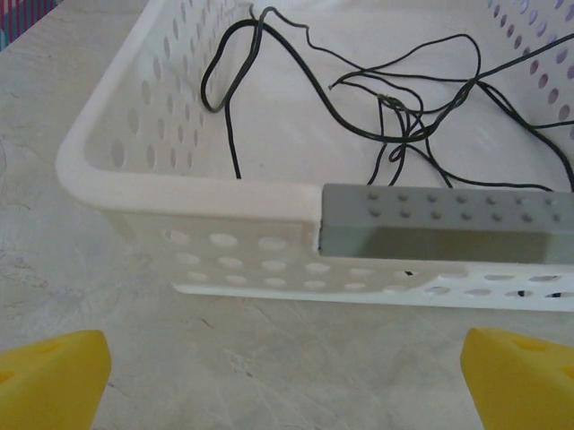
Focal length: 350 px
How far away does the white basket @ (x=178, y=193) sit from the point where this was shot?
A. 3.1 inches
B. 5.5 inches
=> A
Within 1 inch, is the end effector aimed at the white basket @ (x=178, y=193)?
A. No
B. Yes
=> A
Determine if the grey label plate @ (x=440, y=210) is positioned left of the end effector.
A. No
B. Yes
=> A
